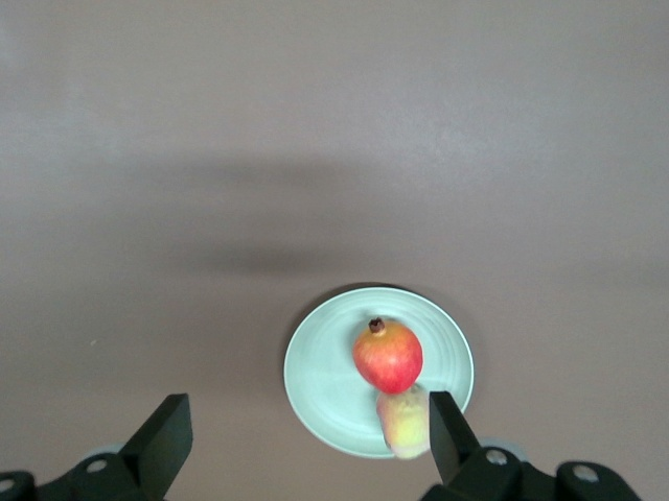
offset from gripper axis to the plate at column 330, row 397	6 mm right and 163 mm down.
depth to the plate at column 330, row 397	511 mm.
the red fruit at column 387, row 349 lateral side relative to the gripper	Right.
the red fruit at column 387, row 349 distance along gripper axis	253 mm.
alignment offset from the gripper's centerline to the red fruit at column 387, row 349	66 mm right and 72 mm down.
